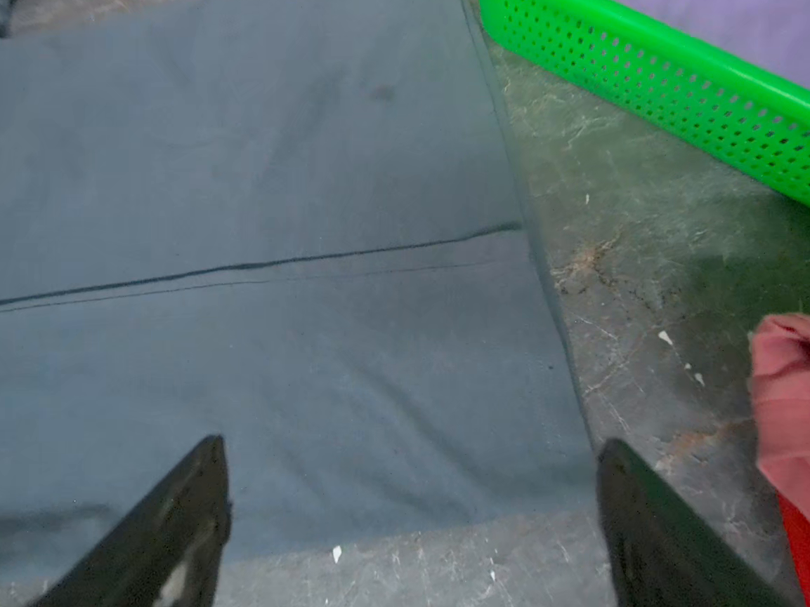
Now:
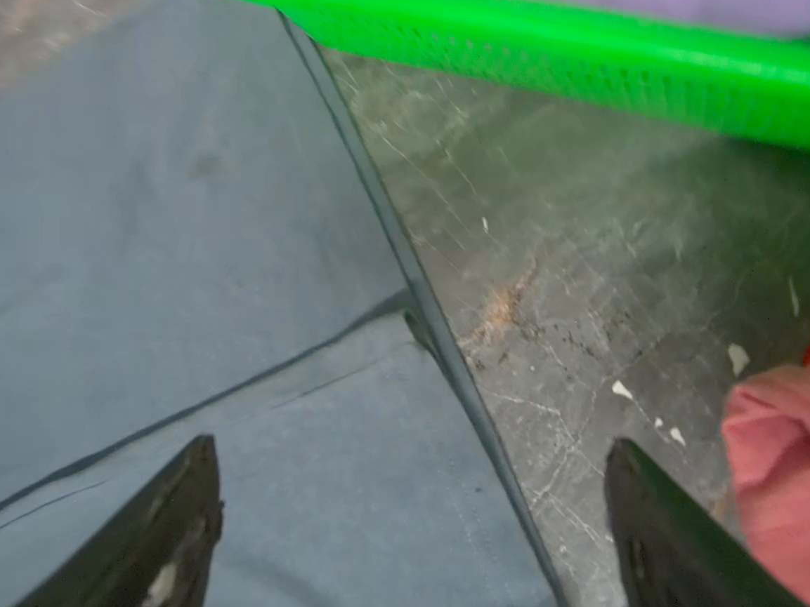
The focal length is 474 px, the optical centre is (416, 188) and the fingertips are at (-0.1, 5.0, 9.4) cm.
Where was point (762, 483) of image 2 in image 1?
[774, 375]
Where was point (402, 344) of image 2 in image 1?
[514, 255]
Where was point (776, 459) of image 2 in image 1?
[785, 365]
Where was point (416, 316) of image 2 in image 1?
[530, 239]
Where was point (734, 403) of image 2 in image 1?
[764, 325]
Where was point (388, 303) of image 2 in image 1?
[508, 225]
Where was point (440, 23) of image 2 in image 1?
[612, 23]
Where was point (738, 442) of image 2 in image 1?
[763, 350]
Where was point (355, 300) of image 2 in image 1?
[481, 218]
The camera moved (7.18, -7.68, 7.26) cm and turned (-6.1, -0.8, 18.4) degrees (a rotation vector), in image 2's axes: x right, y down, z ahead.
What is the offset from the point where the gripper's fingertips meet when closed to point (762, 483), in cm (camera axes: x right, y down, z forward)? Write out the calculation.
Same point in image 1: (774, 375)
Lens distortion: small
With the camera's turn undone = (774, 375) rotated by (6.1, 0.8, -18.4) degrees = (809, 201)
Disparity in y = 201 - 483 = -282 px
Pixels from centre = 201 - 188 = 13 px
Depth = (focal length × move down - pixels from centre × move ahead) / disparity = (474 × (-7.68) - 13 × 7.26) / (-282) = (-3640.32 - 94.38) / (-282) = -3734.7 / (-282) = 13.2 cm
Right of the camera ≈ 9.7 cm
Down from the camera ≈ 7.7 cm
From the fingertips = (right, down, depth) - fingertips = (9.7, 7.7, 13.2) - (-0.1, 5.0, 9.4) = (9.8, 2.7, 3.8) cm
Between the fingers? no
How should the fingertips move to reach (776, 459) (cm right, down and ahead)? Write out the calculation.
Same point in image 1: (785, 365)
Lens distortion: small
With the camera's turn undone = (785, 365) rotated by (6.1, 0.8, -18.4) degrees = (817, 188)
Disparity in y = 188 - 459 = -271 px
Pixels from centre = 188 - 188 = 0 px
Depth = (focal length × move down - pixels from centre × move ahead) / disparity = (474 × (-7.68) - 0 × 7.26) / (-271) = (-3640.32 - 0) / (-271) = -3640.32 / (-271) = 13.4 cm
Right of the camera ≈ 10.2 cm
Down from the camera ≈ 7.2 cm
From the fingertips = (right, down, depth) - fingertips = (10.2, 7.2, 13.4) - (-0.1, 5.0, 9.4) = (10.3, 2.2, 4.0) cm
Between the fingers? no
